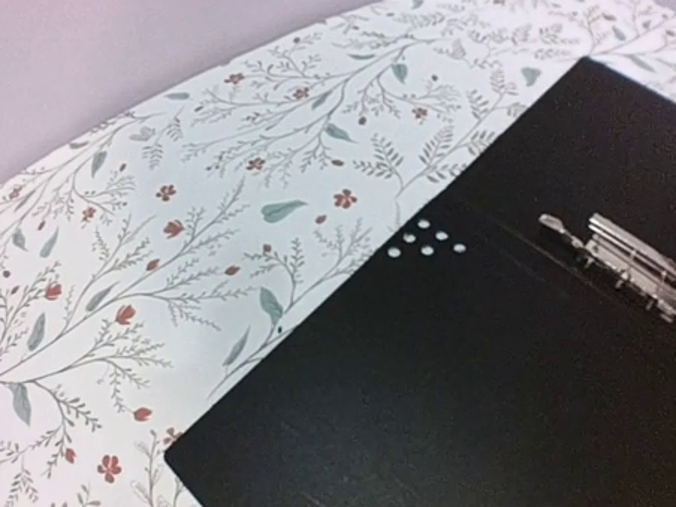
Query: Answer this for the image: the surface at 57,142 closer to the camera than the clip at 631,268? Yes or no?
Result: No.
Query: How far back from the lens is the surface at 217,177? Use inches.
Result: 15.2 in.
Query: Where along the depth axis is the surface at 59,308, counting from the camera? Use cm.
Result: 33.3 cm.
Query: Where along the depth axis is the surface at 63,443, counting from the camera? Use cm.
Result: 27.3 cm.
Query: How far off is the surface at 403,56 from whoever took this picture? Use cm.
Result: 45.1 cm.
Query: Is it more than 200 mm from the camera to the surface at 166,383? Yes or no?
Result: Yes.
